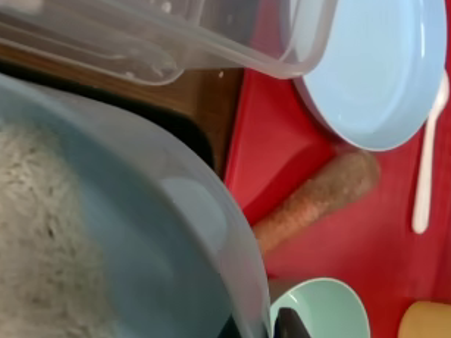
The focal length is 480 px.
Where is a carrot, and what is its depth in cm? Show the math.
Pixel: (344, 181)
Endpoints: (305, 184), (324, 215)
Span in the image = √((324 - 305)² + (215 - 184)²) = 36 px
Real span ≈ 2.4 cm
Distance from the camera = focal length · real span / span in the image = 480 · 2.4 / 36 = 32.0 cm
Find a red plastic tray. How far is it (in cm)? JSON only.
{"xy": [363, 249], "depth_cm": 38.1}
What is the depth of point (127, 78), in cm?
24.1
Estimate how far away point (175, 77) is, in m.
0.259
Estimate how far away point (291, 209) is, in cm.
30.4
